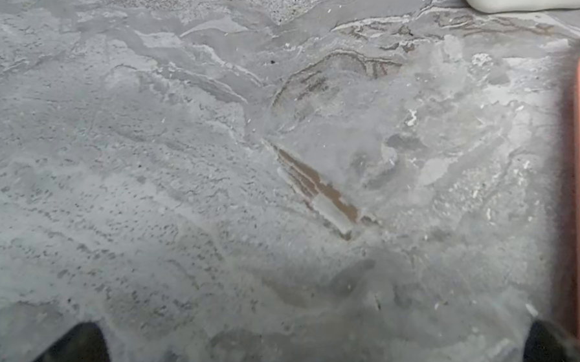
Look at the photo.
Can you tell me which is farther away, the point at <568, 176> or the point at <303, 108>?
Of the point at <568, 176> and the point at <303, 108>, the more distant from the viewpoint is the point at <303, 108>.
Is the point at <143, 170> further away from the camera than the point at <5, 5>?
nope
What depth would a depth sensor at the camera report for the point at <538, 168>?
The distance between the lens and the point at <538, 168> is 17.0 centimeters.
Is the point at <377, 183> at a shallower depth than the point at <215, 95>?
yep
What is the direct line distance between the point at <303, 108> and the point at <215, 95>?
The distance separating the point at <303, 108> and the point at <215, 95> is roughly 4.6 centimeters.
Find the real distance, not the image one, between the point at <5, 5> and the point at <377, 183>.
Straight-line distance, the point at <5, 5> to the point at <377, 183>: 26.3 centimeters.
